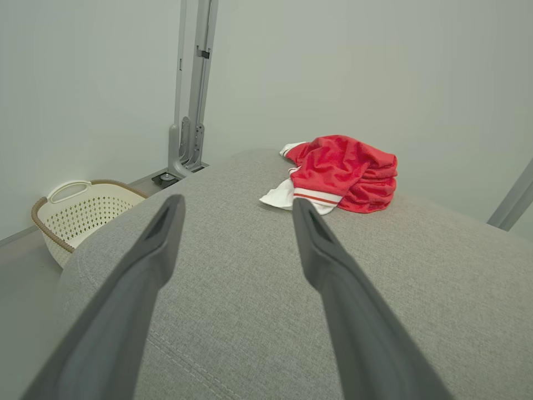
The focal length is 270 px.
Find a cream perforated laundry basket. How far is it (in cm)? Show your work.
Position in the image: (83, 214)
Opposite edges: (44, 238), (114, 180)
Size in the image = sqrt((114 - 44)**2 + (238 - 180)**2) = 91 px
Real size ~ 22.7 cm
Distance from the camera = focal length * real size / size in the image = 270 * 22.7 / 91 = 67.4 cm
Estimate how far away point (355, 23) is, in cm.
68.4
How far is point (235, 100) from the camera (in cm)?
92.0
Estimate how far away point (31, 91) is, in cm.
53.1
